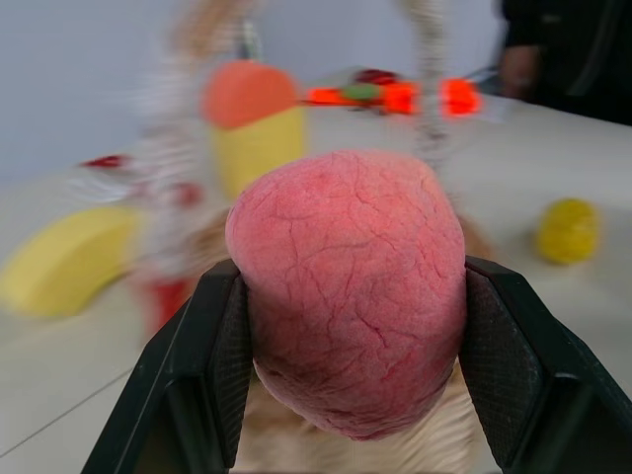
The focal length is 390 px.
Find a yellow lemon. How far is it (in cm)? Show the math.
Pixel: (568, 229)
Opposite edges: (567, 198), (567, 265)
Span in pixels = 265 - 198 = 67 px
Actual span ≈ 5.9 cm
Depth = focal length × actual span / span in pixels = 390 × 5.9 / 67 = 34.3 cm
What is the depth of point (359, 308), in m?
0.076
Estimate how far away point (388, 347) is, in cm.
7.6
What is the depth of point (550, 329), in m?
0.066
